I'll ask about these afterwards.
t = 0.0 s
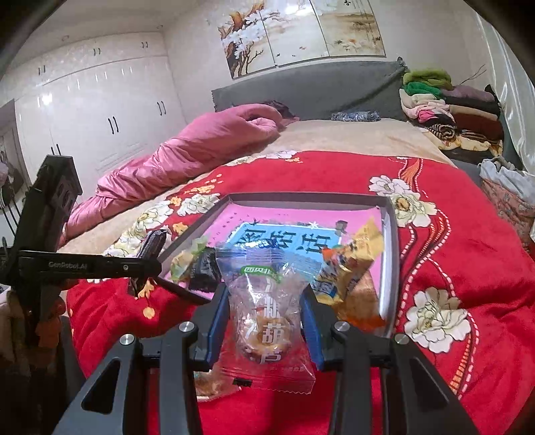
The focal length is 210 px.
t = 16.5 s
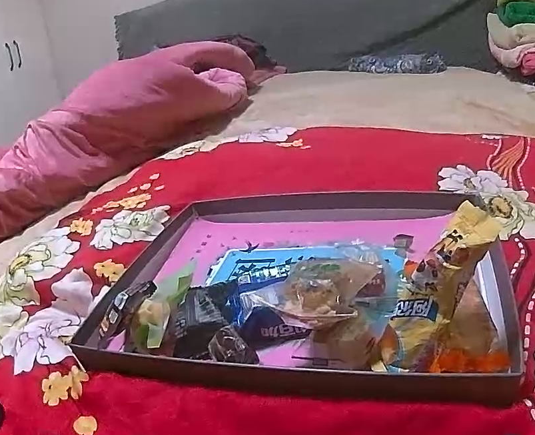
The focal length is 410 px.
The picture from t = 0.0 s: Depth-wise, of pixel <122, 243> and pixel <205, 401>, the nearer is pixel <205, 401>.
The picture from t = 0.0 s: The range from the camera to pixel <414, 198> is 288 mm.
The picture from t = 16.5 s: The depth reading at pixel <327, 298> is 225 mm.
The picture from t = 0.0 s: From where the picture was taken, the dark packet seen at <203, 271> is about 240 mm away.
